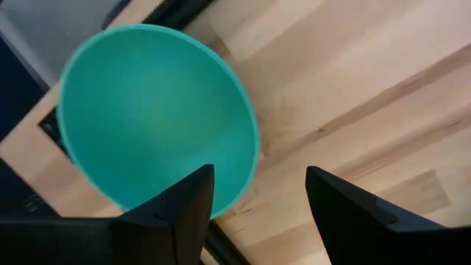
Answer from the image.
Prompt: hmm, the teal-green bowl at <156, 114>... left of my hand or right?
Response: Left

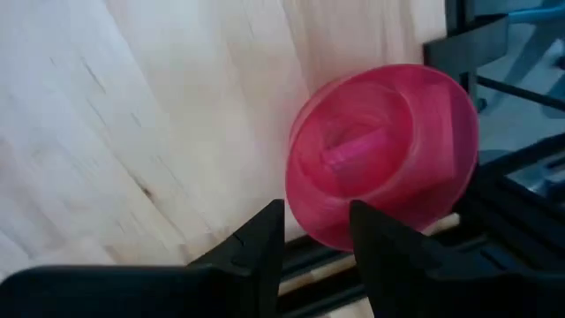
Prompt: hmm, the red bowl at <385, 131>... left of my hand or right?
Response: Right

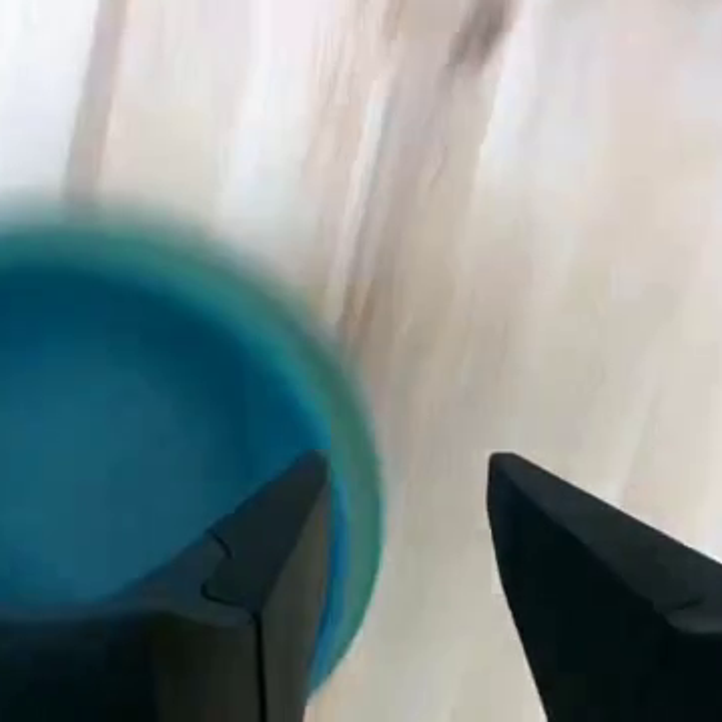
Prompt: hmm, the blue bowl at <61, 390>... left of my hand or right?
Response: Left

